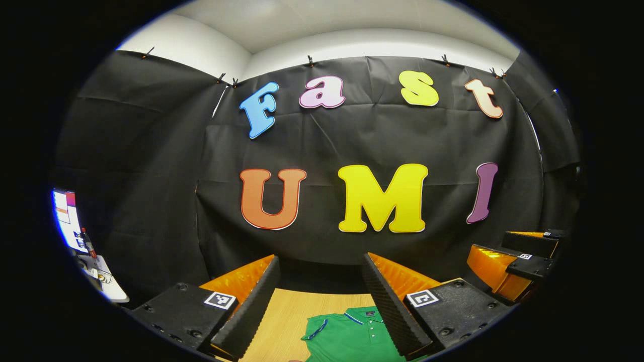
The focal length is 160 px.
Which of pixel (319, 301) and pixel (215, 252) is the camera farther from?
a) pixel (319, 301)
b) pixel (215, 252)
b
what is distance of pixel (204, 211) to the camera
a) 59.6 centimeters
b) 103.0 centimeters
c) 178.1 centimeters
a
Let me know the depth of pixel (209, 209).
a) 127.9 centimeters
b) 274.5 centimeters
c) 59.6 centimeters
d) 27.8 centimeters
c
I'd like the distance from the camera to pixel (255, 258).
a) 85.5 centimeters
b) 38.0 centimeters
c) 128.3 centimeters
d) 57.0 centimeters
d
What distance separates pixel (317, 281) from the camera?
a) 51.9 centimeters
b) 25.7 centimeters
a
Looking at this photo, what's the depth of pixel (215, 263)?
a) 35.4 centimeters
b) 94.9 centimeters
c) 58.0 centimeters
c
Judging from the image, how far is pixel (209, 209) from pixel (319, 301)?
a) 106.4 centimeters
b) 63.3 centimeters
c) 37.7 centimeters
b
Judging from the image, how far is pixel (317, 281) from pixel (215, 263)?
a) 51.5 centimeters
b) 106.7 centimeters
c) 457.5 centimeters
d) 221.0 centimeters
a
